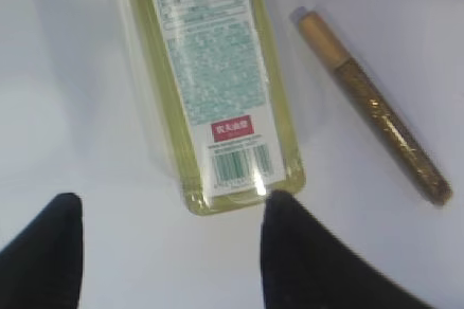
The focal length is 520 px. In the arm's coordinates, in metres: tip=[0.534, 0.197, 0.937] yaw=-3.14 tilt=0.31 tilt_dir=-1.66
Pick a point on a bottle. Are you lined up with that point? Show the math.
Bottle: pixel (203, 25)
Spot straight below the gripper: (160, 128)
Offset right in the picture ≈ 0.018 m
Offset up in the picture ≈ 0.054 m
Picture right, in the arm's axes = (cos(yaw), sin(yaw)) = (cos(-3.14), sin(-3.14)) = (-1.000, -0.002)
Picture up, in the arm's axes = (-sin(yaw), cos(yaw)) = (0.002, -1.000)
Move = offset right × picture right + offset up × picture up = 0.018 × (-1.000, -0.002) + 0.054 × (0.002, -1.000) = (-0.018, -0.054) m
New position = tip + move = (0.534, 0.197) + (-0.018, -0.054) = (0.516, 0.143) m
Length of the move = √((-0.018)² + (-0.054)²) = 0.057 m
Lined up (within 0.02 m)? 0.057 ≥ 0.02, so no
